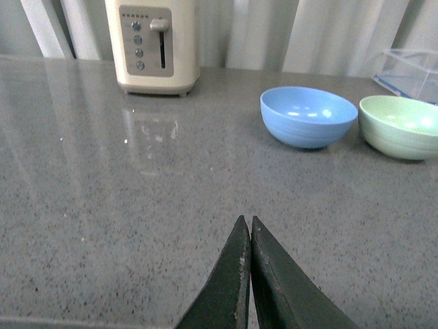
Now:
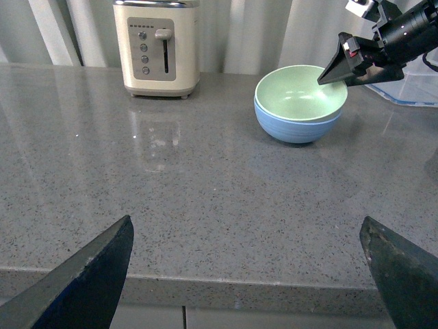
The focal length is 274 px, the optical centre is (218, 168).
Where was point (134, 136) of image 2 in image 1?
[125, 141]
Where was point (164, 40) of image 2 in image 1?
[160, 32]
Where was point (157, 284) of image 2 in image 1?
out of view
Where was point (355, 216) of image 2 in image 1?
[379, 244]
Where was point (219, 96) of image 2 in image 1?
[221, 94]
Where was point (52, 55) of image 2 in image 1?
[42, 46]
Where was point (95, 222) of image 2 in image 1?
[72, 251]
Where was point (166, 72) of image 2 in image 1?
[163, 67]
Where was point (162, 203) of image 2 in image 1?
[153, 225]
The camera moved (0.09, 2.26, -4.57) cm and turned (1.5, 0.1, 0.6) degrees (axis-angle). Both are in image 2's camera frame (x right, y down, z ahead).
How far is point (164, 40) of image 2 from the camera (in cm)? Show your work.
In image 1: (160, 32)
Lens distortion: small
With the camera's turn undone = (160, 32) rotated by (-1.5, -0.1, -0.6) degrees = (159, 41)
Parallax in x = 159 − 164 = -5 px, too small to triangulate
Estimated depth ≈ 50.2 cm
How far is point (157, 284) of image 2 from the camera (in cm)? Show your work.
In image 1: out of view, so can't triangulate
Estimated depth ≈ 22.5 cm
